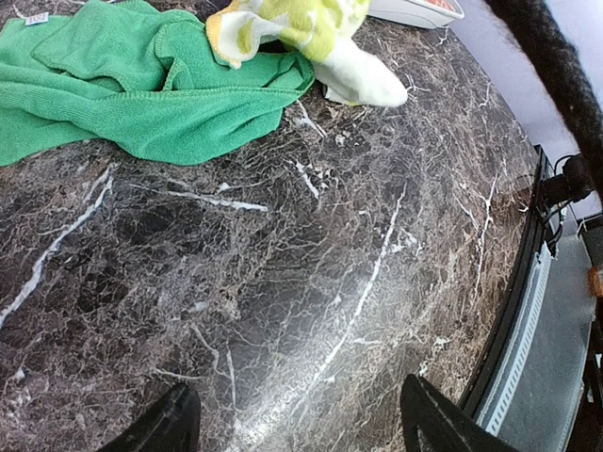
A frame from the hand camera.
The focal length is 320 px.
camera depth of the surface at (330, 220) (centimetres) = 30
distance the surface at (350, 262) to the surface at (170, 349) (centimetres) = 18
depth diff the surface at (340, 331) - the surface at (170, 349) (centimetres) = 7
the surface at (350, 262) vs the surface at (297, 387) depth delta (centimetres) = 6
the surface at (271, 255) depth (centimetres) = 27
camera range to the surface at (223, 223) (centimetres) = 25
distance from the surface at (271, 255) to the surface at (340, 331) (centimetres) = 9
